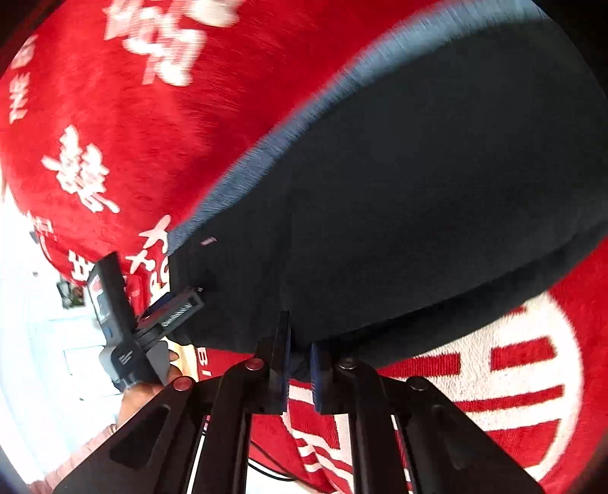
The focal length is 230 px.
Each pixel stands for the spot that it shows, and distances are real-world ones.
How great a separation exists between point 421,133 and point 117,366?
311mm

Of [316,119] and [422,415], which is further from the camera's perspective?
[316,119]

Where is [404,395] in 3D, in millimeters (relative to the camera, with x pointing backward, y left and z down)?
(-66, -36, 48)

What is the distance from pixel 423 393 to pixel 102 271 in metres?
0.283

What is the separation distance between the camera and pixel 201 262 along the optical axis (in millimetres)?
237

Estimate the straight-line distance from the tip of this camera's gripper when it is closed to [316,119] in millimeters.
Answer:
142

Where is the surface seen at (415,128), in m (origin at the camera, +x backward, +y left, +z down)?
(-0.108, -0.066, -0.075)

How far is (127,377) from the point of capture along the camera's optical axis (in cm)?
16.4

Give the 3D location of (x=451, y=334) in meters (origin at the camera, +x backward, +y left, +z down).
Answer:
(-0.104, -0.082, 0.041)

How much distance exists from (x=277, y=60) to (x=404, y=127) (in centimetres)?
12.7

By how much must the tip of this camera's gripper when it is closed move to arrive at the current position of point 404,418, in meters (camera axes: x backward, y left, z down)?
(0.070, -0.033, 0.017)

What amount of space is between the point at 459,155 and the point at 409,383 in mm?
112

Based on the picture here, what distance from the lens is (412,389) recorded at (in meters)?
0.067

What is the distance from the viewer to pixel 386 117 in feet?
0.389

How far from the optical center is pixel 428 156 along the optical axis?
105 mm

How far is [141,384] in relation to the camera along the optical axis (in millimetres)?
170

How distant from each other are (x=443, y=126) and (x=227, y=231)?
0.194 metres

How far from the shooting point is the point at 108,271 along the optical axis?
190 mm

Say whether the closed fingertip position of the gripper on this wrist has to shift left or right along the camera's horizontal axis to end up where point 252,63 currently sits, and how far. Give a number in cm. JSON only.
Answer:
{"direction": "left", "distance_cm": 4.3}

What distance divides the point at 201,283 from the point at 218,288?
0.105ft

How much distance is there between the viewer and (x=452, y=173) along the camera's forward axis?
0.320 ft

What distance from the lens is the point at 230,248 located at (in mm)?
206

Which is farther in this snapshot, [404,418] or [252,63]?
[252,63]
